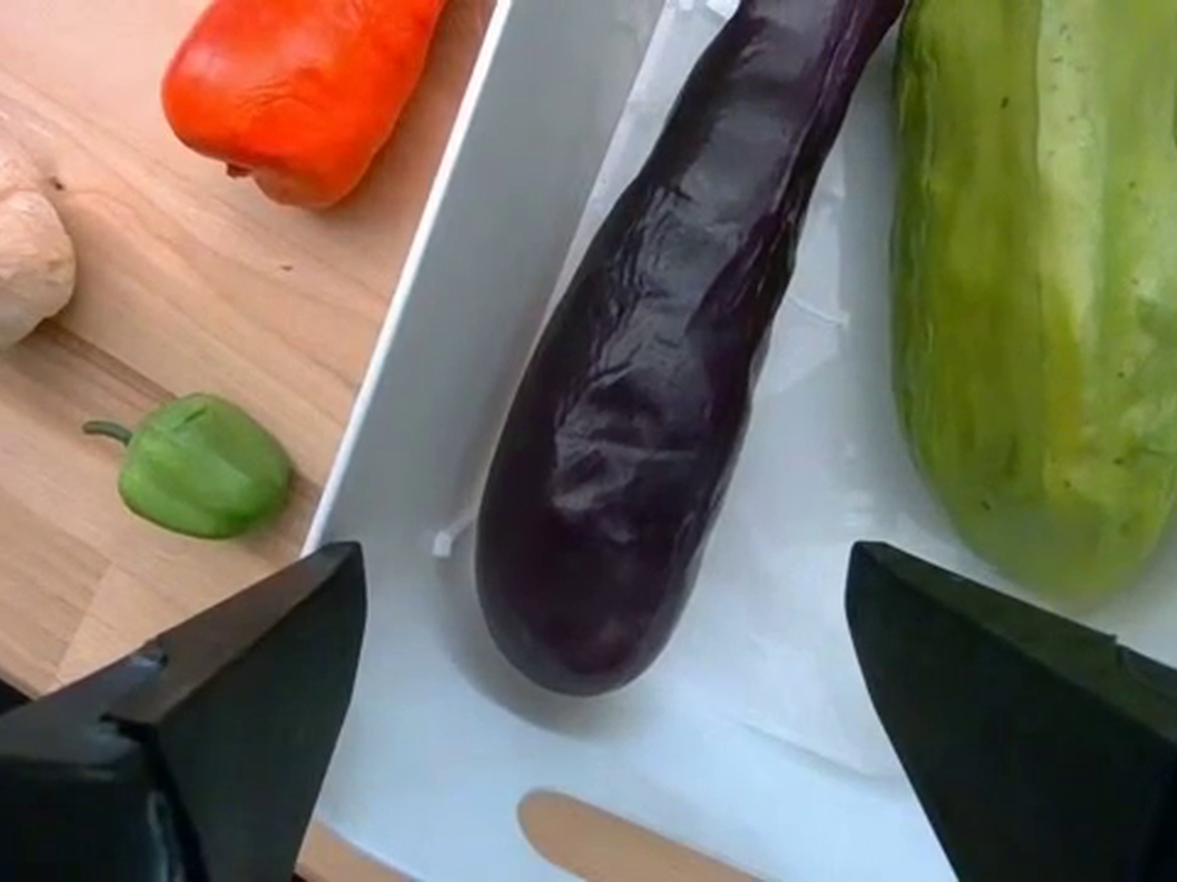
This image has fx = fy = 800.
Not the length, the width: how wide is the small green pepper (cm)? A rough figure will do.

A gripper closing on the small green pepper needs an opening of about 3 cm.

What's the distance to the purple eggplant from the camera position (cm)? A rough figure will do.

Looking through the camera, the purple eggplant is about 14 cm away.

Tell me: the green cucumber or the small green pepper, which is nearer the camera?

Between the green cucumber and the small green pepper, the lens is nearest to the green cucumber.

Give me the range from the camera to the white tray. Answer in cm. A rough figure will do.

From where the picture was taken, the white tray is about 13 cm away.

